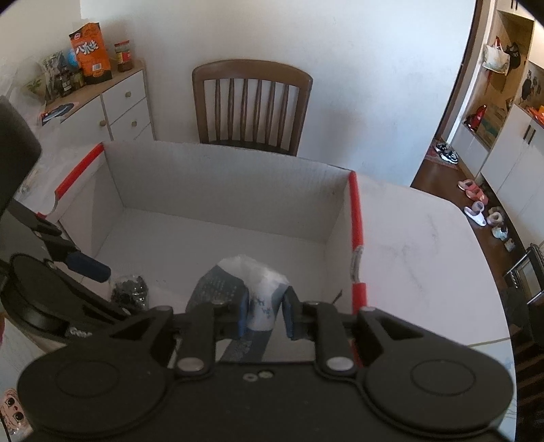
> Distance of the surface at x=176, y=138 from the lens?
~109.3 centimeters
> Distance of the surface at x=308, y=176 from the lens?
~23.2 centimeters
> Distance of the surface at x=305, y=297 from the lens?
~25.2 centimeters
